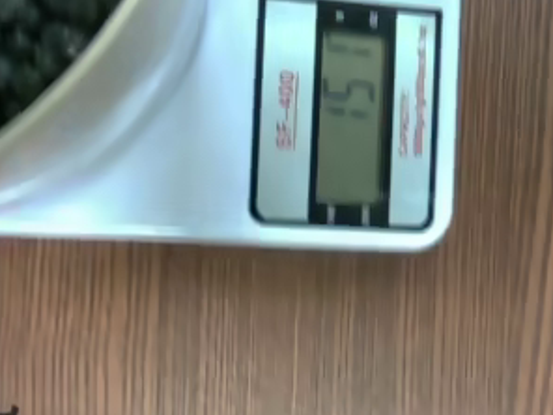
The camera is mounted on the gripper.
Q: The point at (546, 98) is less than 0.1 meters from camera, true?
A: no
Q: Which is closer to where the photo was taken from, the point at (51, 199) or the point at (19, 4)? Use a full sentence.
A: Between the point at (19, 4) and the point at (51, 199), the nearer to the camera turns out to be the point at (19, 4).
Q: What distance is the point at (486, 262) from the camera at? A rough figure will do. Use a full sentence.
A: The depth of the point at (486, 262) is 0.20 meters.
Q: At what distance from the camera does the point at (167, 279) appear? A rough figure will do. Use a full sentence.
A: The point at (167, 279) has a depth from the camera of 0.20 meters.
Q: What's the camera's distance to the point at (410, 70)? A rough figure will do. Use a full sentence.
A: The distance from the camera to the point at (410, 70) is 0.18 meters.
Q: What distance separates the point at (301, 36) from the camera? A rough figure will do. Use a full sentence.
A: The scene depth at the point at (301, 36) is 0.18 meters.
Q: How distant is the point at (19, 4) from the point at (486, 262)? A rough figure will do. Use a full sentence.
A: The 3D distance between the point at (486, 262) and the point at (19, 4) comes to 0.15 meters.
